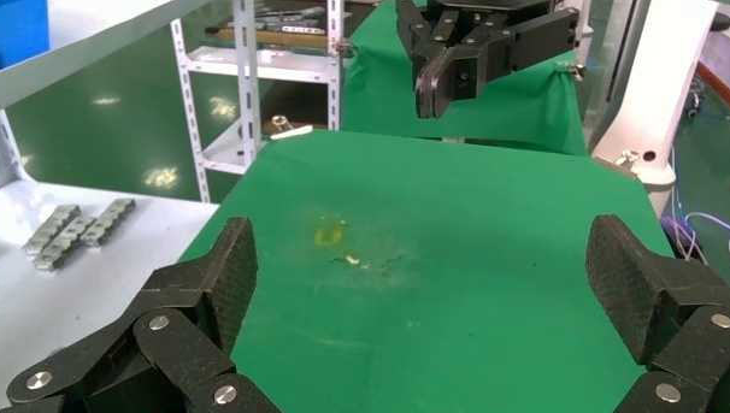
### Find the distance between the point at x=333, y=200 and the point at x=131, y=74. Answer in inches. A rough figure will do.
121 in

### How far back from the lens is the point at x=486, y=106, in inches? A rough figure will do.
55 in

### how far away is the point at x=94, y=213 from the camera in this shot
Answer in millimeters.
926 mm

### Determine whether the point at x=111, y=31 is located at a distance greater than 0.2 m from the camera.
yep

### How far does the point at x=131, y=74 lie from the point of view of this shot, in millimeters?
3340 mm

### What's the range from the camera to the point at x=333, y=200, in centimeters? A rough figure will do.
74 cm

